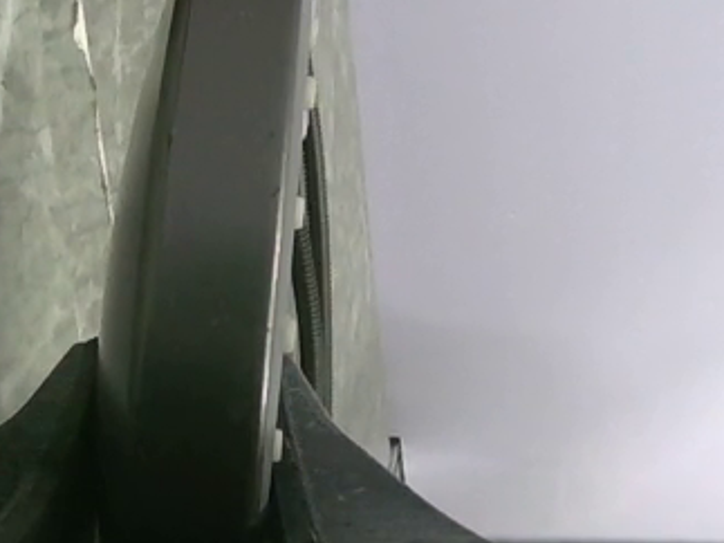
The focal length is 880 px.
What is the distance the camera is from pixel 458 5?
2.875 feet

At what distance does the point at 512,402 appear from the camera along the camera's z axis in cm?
95.6

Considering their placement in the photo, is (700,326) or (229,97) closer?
(229,97)

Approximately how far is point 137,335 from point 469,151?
83.7cm

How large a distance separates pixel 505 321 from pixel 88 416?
0.85 metres

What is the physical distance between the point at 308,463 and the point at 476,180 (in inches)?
32.65

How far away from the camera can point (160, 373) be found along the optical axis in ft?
0.28

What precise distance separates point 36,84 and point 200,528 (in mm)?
193

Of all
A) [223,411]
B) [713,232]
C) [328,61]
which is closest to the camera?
[223,411]

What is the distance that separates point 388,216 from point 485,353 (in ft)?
0.57

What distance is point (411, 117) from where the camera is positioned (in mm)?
904

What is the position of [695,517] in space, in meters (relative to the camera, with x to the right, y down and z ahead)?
(0.340, 0.253, 0.961)

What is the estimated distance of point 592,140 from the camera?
886 millimetres

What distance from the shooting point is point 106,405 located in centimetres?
9.0

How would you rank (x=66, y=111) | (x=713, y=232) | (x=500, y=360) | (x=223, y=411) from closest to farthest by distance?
(x=223, y=411) → (x=66, y=111) → (x=713, y=232) → (x=500, y=360)

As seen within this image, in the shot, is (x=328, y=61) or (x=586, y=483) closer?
(x=328, y=61)

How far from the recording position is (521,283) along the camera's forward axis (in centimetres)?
92.6

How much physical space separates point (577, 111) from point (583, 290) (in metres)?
0.18

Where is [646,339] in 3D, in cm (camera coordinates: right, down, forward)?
(27.9, 6.8, 92.2)

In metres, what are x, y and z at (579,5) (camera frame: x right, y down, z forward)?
(0.202, -0.251, 0.862)

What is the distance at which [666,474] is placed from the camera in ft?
3.12

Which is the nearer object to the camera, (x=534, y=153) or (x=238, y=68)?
(x=238, y=68)

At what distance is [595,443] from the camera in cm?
95.5
